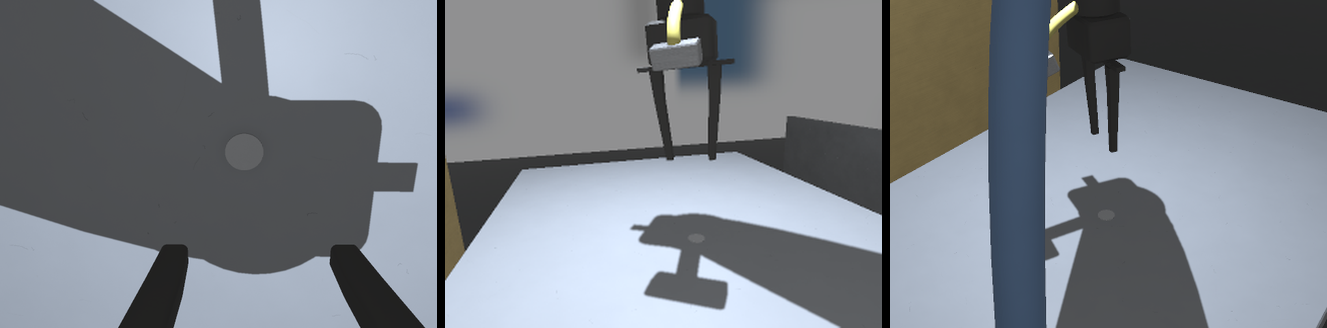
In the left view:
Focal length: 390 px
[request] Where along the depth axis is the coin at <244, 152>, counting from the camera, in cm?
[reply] 25.0 centimeters
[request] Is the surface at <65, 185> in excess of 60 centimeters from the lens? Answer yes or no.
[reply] No
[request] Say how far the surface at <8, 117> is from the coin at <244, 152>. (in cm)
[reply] 15.6 centimeters
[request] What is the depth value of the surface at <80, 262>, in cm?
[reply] 29.2 centimeters
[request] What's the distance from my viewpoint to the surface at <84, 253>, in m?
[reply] 0.289 meters
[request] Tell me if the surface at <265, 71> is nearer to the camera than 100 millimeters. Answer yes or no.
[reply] No
